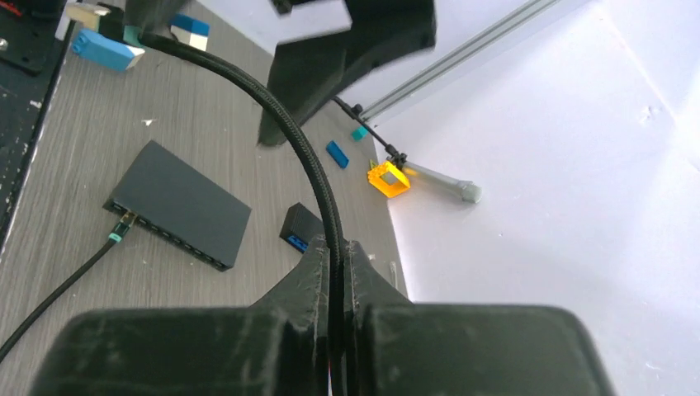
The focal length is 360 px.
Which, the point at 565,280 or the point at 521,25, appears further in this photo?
the point at 521,25

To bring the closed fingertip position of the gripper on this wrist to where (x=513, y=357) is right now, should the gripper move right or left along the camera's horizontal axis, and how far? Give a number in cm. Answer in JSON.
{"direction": "right", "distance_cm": 1.8}

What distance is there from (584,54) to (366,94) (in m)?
0.53

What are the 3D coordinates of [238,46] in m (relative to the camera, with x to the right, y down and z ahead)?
(-0.209, -0.307, 0.697)

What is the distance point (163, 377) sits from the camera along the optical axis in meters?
0.03

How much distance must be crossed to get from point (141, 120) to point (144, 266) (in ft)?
0.64

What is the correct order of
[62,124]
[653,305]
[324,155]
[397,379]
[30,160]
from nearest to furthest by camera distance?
1. [397,379]
2. [30,160]
3. [62,124]
4. [653,305]
5. [324,155]

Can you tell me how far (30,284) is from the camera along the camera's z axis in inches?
12.14

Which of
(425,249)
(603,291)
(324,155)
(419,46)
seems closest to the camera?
(419,46)

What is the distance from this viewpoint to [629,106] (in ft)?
2.23

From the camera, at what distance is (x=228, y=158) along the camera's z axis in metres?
0.55

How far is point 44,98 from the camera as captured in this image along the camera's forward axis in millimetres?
383

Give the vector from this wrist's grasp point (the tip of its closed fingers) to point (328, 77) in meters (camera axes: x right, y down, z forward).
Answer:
(-0.007, -0.088, 0.052)

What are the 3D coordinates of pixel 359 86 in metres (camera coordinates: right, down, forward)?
(0.039, -0.323, 0.990)

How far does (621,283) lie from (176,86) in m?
0.80

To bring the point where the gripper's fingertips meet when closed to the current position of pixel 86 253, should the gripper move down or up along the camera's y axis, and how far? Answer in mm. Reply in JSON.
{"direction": "down", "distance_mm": 33}

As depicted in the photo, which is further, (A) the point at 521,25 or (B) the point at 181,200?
(A) the point at 521,25

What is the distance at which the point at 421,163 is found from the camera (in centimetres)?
93.5

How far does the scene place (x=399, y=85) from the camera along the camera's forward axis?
3.324 feet

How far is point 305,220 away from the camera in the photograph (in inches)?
23.51

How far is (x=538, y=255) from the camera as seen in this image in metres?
0.70

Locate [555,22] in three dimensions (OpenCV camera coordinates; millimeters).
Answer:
(485, -415, 814)

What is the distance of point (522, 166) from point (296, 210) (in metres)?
0.51

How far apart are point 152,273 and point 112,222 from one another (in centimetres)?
6.9

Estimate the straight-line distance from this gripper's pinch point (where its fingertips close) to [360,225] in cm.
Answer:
63.4

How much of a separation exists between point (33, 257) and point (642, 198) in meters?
0.87

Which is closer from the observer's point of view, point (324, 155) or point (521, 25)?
point (324, 155)
